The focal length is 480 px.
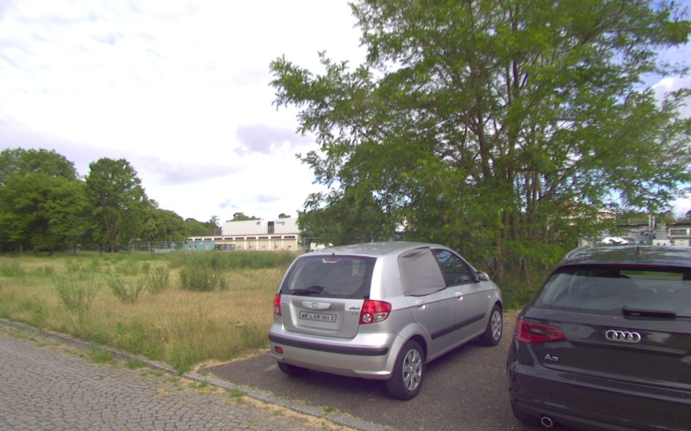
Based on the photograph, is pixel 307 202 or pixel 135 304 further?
pixel 135 304

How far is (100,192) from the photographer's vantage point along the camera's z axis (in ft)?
173

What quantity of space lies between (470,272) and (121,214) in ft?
174

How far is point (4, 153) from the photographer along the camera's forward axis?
255ft

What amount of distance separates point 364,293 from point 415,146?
5033 millimetres

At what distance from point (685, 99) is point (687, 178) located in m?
2.00

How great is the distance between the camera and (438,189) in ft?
27.1

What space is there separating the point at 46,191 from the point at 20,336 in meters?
63.2

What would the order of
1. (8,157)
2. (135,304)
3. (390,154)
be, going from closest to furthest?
(390,154), (135,304), (8,157)

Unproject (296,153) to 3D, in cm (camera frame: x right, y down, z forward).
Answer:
(-125, -153, 1234)

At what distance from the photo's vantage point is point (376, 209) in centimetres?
1074

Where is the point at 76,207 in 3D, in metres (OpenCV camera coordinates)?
(-34.88, -1.06, 60.82)

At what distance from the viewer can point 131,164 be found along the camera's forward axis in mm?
56512

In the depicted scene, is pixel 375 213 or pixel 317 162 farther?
pixel 317 162

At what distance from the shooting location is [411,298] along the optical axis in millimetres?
4737

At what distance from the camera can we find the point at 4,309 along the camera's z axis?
10.2 metres

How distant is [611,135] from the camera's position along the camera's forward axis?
987cm

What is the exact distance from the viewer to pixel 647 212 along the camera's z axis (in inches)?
423

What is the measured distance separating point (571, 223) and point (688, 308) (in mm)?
13800

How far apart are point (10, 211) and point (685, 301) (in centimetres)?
7437

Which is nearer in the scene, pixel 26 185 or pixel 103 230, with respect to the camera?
pixel 103 230

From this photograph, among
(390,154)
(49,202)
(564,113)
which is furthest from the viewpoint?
(49,202)

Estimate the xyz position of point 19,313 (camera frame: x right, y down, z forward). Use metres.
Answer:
(-6.79, 1.99, 9.66)
